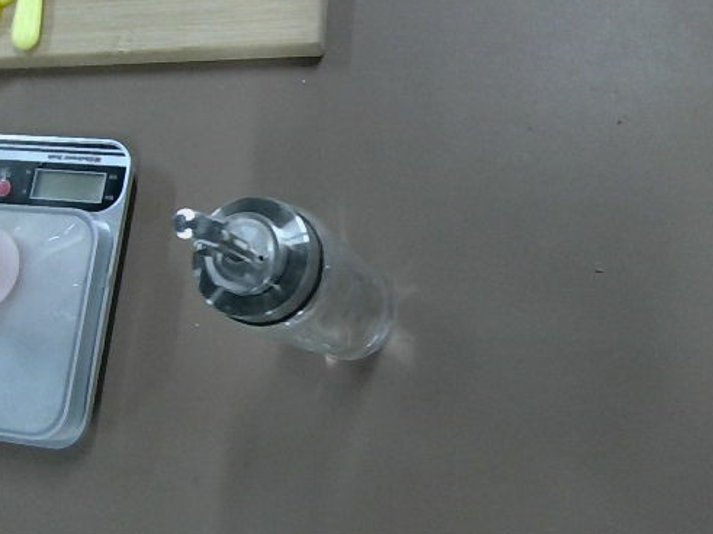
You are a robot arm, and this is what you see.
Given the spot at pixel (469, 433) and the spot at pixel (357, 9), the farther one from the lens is the spot at pixel (357, 9).
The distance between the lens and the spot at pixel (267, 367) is 432 mm.
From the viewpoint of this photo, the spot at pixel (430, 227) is 426 mm away.
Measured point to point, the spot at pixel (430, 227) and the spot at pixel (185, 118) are 193 mm apart.
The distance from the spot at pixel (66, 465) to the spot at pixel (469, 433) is 264 mm.
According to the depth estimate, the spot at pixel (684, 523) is 367 mm from the camera.
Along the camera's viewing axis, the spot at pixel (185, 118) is 477 mm out.
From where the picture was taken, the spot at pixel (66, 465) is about 449 mm away.
